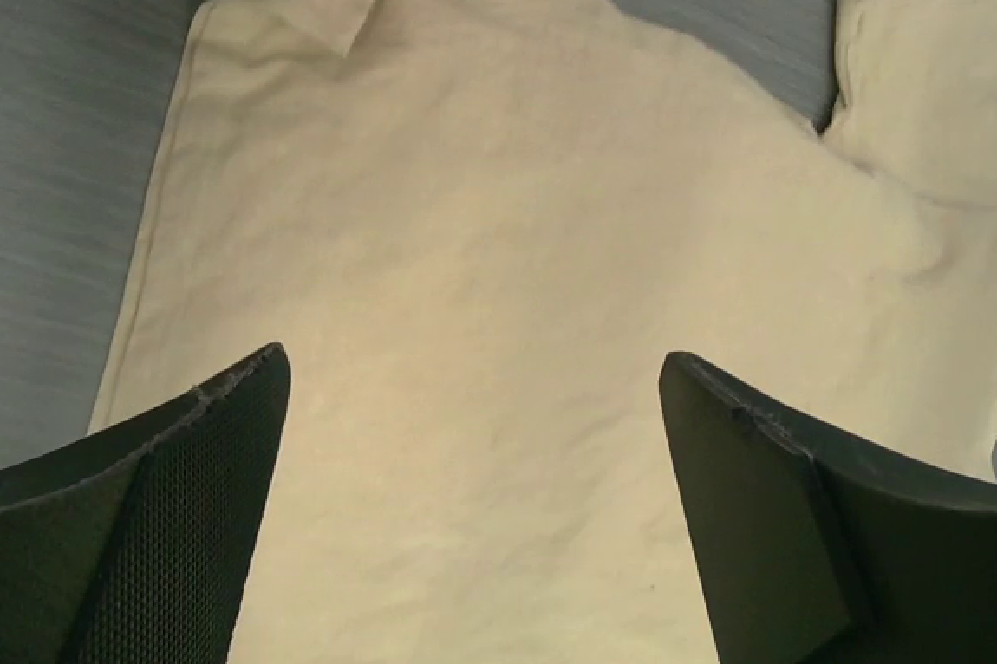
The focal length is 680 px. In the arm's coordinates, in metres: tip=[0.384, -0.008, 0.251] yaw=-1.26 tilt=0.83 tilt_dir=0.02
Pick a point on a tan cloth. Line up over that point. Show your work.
Tan cloth: pixel (488, 191)
Spot straight below the gripper: (355, 269)
Error right in the image ≈ 0.076 m
Error up in the image ≈ 0.043 m
Image right, in the arm's axes = (cos(yaw), sin(yaw)) = (cos(-1.26), sin(-1.26)) = (0.306, -0.952)
Image up, in the arm's axes = (-sin(yaw), cos(yaw)) = (0.952, 0.306)
Move = error right × image right + error up × image up = 0.076 × (0.306, -0.952) + 0.043 × (0.952, 0.306) = (0.064, -0.059) m
New position = tip + move = (0.384, -0.008) + (0.064, -0.059) = (0.448, -0.067) m
Length of the move = √(0.064² + (-0.059)²) = 0.087 m
Lined up before the move (within 0.02 m)? 0.087 ≥ 0.02, so no
